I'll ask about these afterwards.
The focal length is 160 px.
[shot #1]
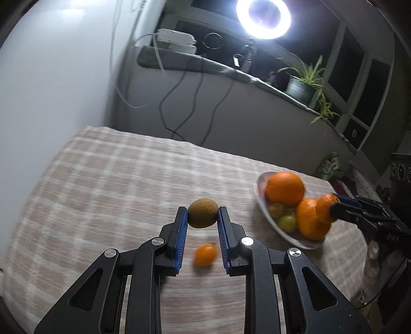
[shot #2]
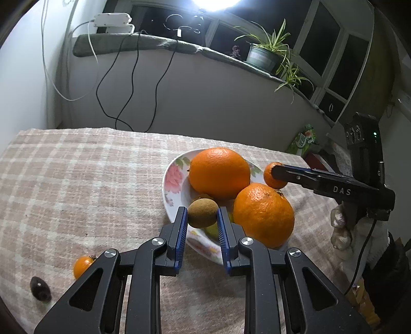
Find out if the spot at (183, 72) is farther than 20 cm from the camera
yep
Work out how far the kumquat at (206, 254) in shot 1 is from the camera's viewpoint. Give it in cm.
15.3 cm
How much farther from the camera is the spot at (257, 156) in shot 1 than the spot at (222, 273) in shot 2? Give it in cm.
60.2 cm
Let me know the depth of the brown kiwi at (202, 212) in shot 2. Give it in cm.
11.6 cm
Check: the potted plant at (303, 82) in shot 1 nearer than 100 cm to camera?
yep
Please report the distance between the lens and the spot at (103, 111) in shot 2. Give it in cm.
43.8 cm
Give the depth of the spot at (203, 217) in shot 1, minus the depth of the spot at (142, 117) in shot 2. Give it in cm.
-40.7 cm
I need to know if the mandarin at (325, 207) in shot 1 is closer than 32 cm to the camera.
yep
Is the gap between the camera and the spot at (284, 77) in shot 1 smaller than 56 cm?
nope
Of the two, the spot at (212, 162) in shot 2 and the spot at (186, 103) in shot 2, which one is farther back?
the spot at (186, 103) in shot 2
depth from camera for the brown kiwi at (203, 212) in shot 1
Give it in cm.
11.5 cm
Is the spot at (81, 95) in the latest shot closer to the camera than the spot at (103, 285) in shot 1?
nope
